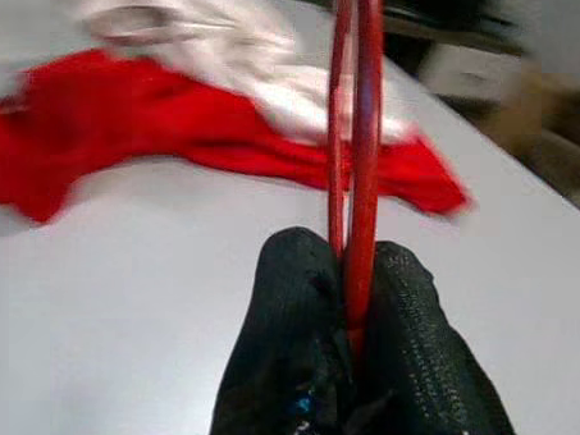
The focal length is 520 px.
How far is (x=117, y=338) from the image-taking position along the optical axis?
0.923ft

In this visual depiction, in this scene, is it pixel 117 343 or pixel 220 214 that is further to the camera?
pixel 220 214

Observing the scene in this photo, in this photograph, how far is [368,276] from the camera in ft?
0.251

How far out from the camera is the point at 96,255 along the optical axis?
32.4cm

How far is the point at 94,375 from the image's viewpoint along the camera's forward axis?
26.0cm

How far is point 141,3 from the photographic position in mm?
464

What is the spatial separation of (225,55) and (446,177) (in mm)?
248

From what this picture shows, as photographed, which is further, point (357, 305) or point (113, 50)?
point (113, 50)

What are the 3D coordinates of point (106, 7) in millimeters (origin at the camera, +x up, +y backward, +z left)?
(187, -455, 162)

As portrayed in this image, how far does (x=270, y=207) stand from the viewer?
42.5 centimetres

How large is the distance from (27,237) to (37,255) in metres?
0.017

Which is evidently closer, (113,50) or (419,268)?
(419,268)

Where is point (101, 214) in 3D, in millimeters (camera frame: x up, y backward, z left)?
(3, -354, 128)

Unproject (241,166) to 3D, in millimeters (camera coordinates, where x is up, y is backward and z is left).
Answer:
(45, -449, 42)

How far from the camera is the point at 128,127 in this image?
0.401m

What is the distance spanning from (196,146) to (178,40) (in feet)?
0.381

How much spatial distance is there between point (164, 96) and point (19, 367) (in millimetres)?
260

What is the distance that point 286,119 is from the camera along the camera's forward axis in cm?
47.9

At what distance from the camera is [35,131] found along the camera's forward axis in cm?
33.7

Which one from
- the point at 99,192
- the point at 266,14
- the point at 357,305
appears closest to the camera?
the point at 357,305

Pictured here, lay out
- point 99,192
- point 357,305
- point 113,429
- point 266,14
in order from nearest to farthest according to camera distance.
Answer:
point 357,305
point 113,429
point 99,192
point 266,14

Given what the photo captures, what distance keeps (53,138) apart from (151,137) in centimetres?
8.8
